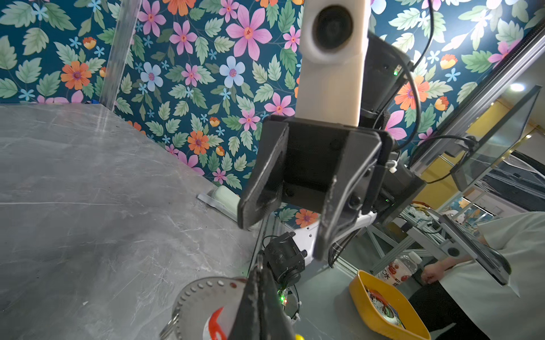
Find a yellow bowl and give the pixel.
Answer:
(383, 309)

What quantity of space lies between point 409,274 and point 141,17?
126.2 cm

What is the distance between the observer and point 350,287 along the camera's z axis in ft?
2.103

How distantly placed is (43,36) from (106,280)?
594 mm

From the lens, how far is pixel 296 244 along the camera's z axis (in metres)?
0.408

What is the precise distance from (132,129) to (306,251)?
672mm

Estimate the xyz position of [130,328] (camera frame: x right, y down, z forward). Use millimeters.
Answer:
(-198, 222, 288)

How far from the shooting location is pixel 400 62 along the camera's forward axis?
170mm

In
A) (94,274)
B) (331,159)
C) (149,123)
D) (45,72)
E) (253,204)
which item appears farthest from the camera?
(149,123)

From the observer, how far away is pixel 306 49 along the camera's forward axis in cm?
11.3

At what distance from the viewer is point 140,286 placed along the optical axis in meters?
0.335

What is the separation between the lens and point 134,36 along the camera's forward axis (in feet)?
2.125

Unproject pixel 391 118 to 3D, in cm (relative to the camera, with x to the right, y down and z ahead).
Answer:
(39.8, -15.4, 58.0)

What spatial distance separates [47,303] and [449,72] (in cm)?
94.9

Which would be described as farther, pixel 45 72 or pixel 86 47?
pixel 86 47

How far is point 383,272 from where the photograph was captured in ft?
2.458

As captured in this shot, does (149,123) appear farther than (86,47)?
Yes

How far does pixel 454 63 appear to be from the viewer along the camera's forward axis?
511mm
